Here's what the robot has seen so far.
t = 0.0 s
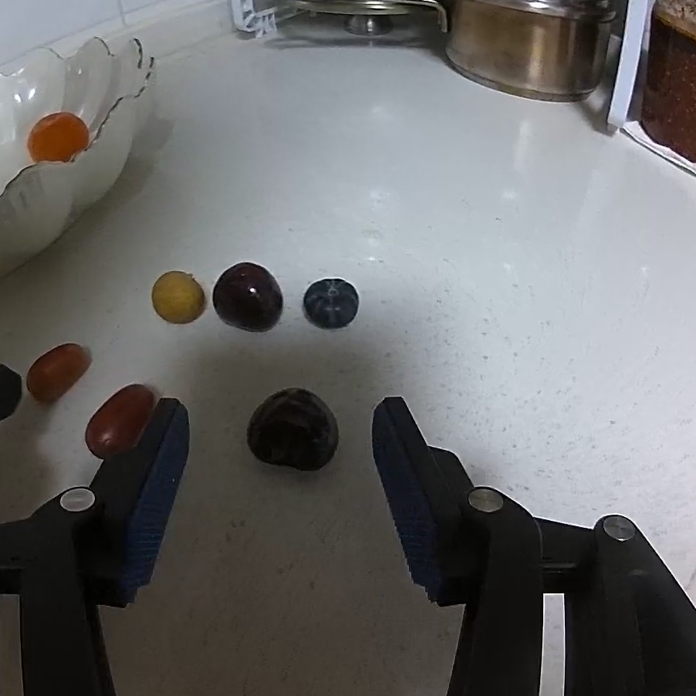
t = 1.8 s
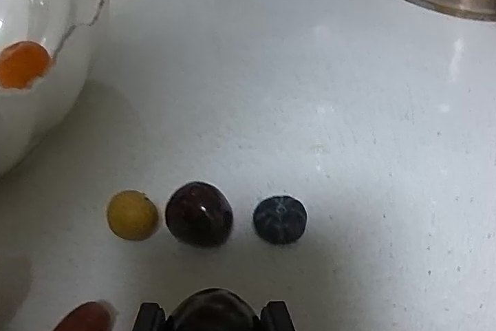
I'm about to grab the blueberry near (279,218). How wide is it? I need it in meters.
0.022 m, roughly.

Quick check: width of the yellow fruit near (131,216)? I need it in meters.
I'd say 0.024 m.

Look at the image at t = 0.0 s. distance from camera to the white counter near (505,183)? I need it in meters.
The depth is 0.255 m.

